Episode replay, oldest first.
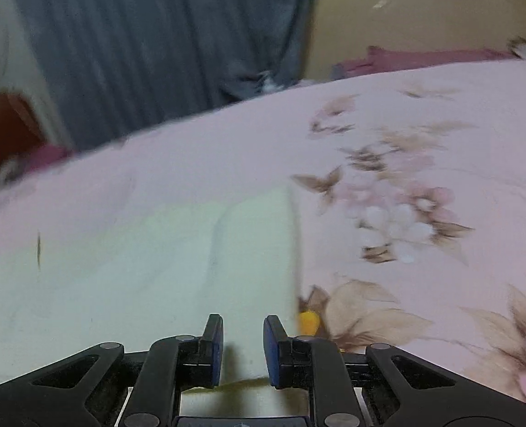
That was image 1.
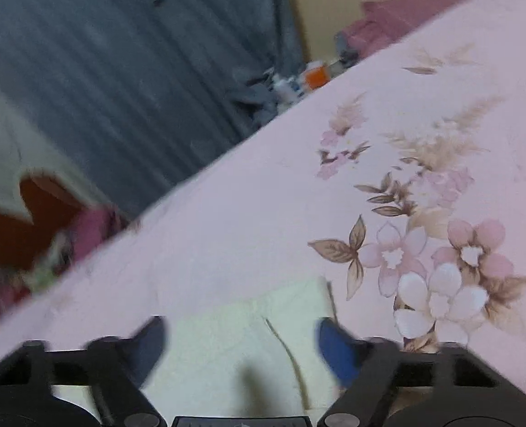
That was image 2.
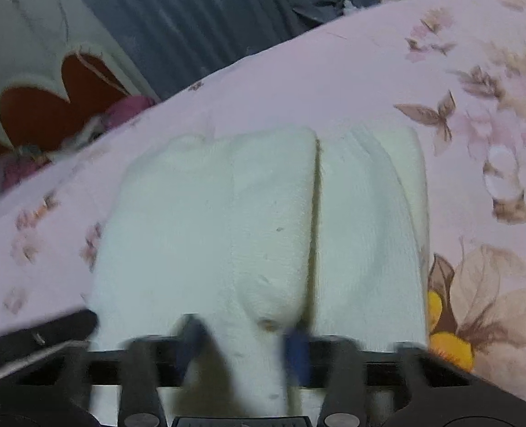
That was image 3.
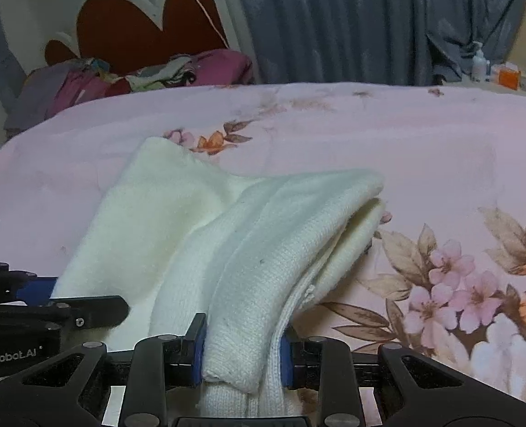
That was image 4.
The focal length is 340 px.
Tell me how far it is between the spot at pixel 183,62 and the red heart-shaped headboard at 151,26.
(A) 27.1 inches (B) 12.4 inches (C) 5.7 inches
B
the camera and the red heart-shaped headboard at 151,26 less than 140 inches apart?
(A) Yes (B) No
A
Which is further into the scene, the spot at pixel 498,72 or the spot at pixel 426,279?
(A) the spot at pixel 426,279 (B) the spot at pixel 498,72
B
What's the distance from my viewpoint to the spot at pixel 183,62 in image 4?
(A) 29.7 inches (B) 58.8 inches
B
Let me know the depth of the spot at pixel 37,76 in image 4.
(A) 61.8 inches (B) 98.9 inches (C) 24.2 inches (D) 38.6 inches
A
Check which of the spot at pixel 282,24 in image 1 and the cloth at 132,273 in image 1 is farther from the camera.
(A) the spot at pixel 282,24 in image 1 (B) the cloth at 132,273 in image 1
A
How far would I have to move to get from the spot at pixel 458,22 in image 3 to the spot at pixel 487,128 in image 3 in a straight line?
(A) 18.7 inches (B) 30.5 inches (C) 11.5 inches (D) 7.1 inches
D
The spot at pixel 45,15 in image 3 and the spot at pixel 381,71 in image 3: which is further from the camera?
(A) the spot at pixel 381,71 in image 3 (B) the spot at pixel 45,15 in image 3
B
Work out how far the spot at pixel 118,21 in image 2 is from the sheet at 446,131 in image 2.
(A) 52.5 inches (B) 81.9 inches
A
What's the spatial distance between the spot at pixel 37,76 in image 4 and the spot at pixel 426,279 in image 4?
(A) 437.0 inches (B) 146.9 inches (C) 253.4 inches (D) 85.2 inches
D
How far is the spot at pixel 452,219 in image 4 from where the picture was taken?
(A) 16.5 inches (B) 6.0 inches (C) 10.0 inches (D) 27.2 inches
C
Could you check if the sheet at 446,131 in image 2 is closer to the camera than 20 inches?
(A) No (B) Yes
B
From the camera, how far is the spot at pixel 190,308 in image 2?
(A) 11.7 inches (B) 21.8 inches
A
